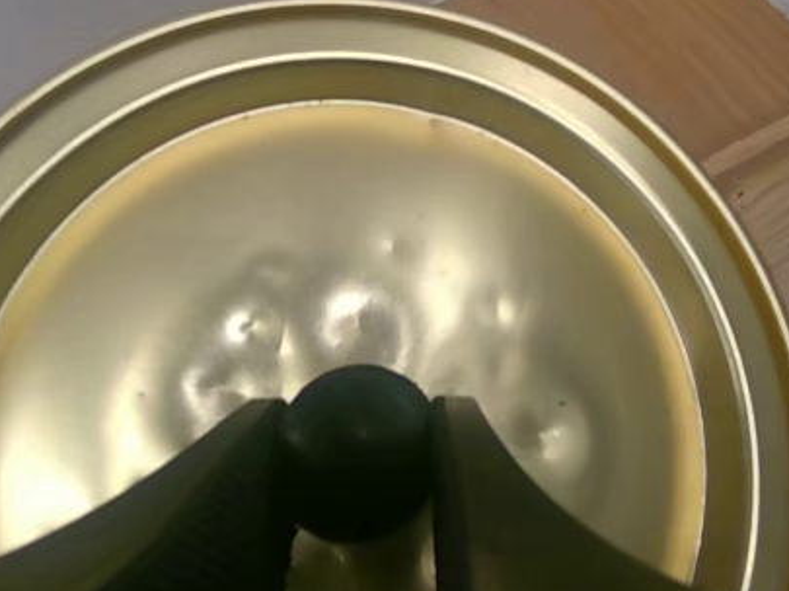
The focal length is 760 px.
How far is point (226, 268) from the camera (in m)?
0.151
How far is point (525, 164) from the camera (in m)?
0.161
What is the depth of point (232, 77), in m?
0.157
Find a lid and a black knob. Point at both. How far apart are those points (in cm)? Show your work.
Lid: pixel (265, 196), depth: about 15.6 cm
Black knob: pixel (357, 424), depth: about 11.5 cm
Difference in the image plane: about 4.4 cm
Depth difference = 15.6 - 11.5 = 4.1 cm
Total distance = sqrt(difference in the image plane^2 + depth difference^2) = sqrt(4.4^2 + 4.1^2) = 6.0 cm
